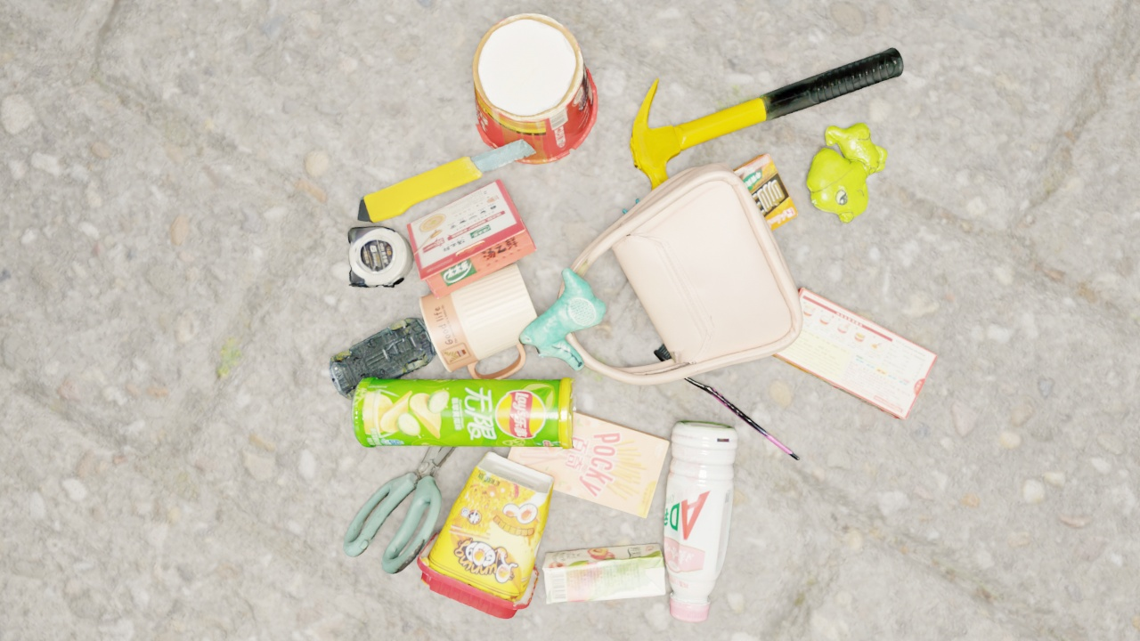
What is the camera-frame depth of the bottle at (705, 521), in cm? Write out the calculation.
Edges: (705, 421), (687, 622)
True size parallel to the image plane: about 20.5 cm
Size in pixels = sqrt((705 - 687)^2 + (622 - 421)^2) = 202 px
Focal length: about 820 px
Depth = focal length * true size / size in pixels = 820 * 20.5 / 202 = 83.2 cm
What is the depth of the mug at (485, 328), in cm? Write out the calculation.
Edges: (434, 348), (536, 310)
True size parallel to the image plane: about 11.2 cm
Size in pixels = sqrt((536 - 434)^2 + (348 - 310)^2) = 109 px
Depth = focal length * true size / size in pixels = 820 * 11.2 / 109 = 84.3 cm
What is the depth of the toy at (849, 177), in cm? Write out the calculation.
Edges: (865, 124), (827, 212)
True size parallel to the image plane: about 10.2 cm
Size in pixels = sqrt((865 - 827)^2 + (212 - 124)^2) = 96 px
Depth = focal length * true size / size in pixels = 820 * 10.2 / 96 = 87.1 cm
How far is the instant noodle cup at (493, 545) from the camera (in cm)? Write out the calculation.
Edges: (521, 464), (465, 603)
True size parallel to the image plane: about 14.8 cm
Size in pixels = sqrt((521 - 465)^2 + (603 - 464)^2) = 150 px
Depth = focal length * true size / size in pixels = 820 * 14.8 / 150 = 80.9 cm
